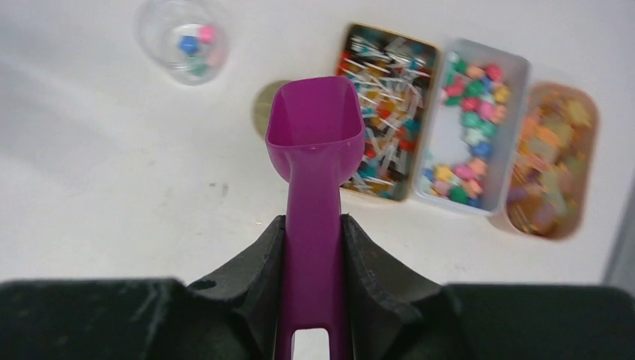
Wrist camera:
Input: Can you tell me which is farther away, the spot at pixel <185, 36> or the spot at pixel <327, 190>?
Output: The spot at pixel <185, 36>.
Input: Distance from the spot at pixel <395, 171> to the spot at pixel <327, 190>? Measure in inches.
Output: 10.7 in.
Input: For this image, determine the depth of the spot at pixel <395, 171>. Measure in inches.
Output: 15.5 in.
